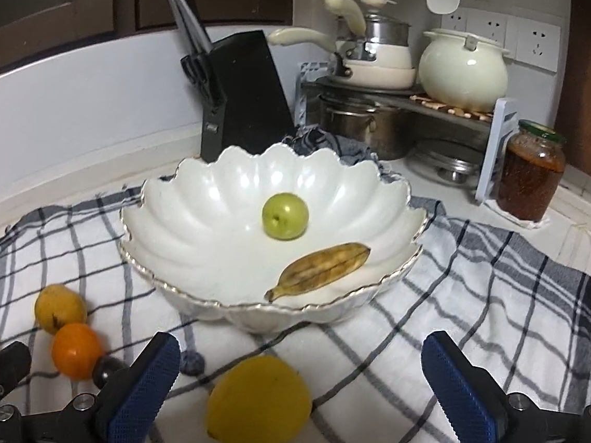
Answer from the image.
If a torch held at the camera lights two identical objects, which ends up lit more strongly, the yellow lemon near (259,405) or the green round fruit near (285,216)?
The yellow lemon
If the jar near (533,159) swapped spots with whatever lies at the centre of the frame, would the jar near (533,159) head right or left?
Left
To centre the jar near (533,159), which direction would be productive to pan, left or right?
Right
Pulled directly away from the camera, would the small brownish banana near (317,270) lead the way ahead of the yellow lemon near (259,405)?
Yes
